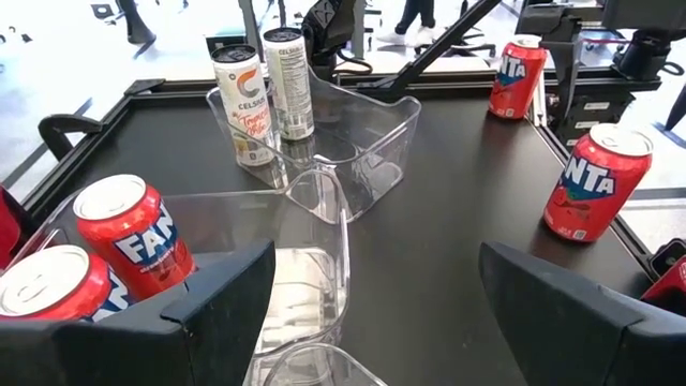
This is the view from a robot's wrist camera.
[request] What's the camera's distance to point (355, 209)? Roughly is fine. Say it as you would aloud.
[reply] seventeen inches
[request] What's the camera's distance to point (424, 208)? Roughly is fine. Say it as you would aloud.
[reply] eighteen inches
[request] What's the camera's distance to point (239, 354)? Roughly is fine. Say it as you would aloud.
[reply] three inches
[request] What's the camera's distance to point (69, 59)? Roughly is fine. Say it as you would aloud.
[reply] one hundred eleven inches
